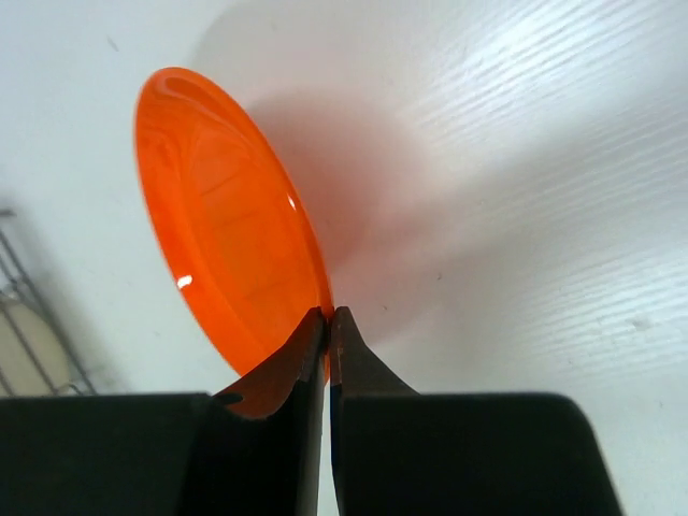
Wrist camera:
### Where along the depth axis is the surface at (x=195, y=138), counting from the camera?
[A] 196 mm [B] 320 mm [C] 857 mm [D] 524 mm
A

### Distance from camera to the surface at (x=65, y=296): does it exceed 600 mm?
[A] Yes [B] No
B

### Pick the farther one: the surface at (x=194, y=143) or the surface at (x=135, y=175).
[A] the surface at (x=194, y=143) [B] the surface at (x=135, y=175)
B

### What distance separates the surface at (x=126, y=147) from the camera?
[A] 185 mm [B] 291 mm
B

